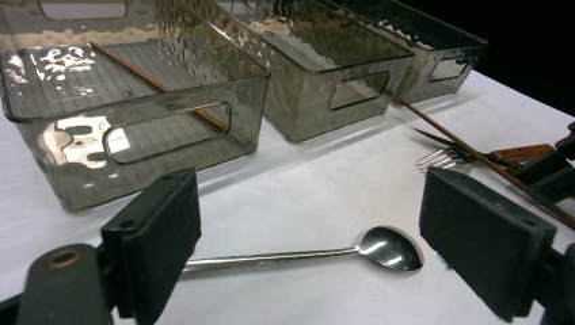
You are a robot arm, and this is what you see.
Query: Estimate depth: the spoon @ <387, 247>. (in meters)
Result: 0.214 m
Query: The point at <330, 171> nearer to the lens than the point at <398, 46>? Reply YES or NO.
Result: YES
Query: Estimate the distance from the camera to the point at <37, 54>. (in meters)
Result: 0.323 m
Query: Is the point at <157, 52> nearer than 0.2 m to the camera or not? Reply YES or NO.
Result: NO
